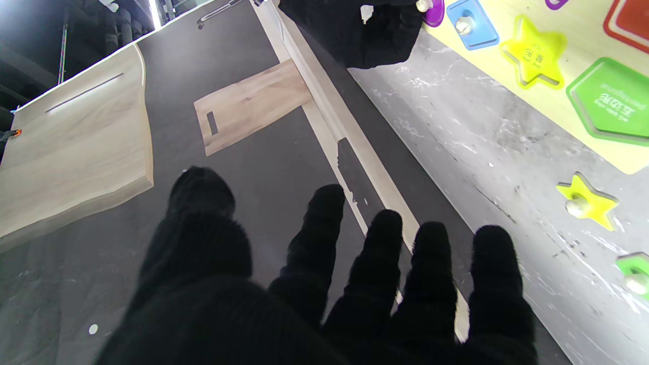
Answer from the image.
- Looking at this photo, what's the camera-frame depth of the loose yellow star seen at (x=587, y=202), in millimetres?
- It's roughly 187 mm from the lens.
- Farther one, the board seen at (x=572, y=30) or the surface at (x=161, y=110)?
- The surface at (x=161, y=110) is further away.
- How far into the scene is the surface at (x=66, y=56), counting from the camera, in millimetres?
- I'd estimate 2427 mm.
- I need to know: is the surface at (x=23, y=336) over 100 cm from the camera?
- No.
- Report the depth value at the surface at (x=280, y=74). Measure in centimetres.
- 75.6 cm or so.
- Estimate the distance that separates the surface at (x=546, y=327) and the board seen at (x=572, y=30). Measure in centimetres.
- They're about 35.4 cm apart.
